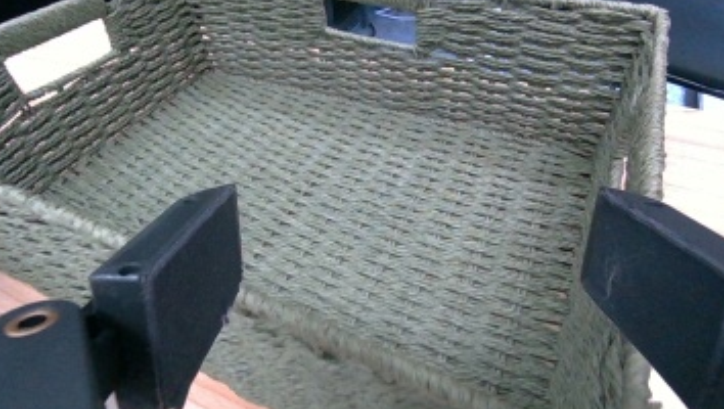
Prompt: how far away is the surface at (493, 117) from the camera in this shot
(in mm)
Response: about 345 mm

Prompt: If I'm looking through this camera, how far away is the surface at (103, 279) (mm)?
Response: about 63 mm

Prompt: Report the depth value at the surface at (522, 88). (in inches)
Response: about 12 in

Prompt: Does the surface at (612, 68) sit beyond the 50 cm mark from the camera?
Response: no

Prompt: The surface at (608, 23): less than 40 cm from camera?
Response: yes

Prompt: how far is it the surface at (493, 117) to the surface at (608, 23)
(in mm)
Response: about 105 mm

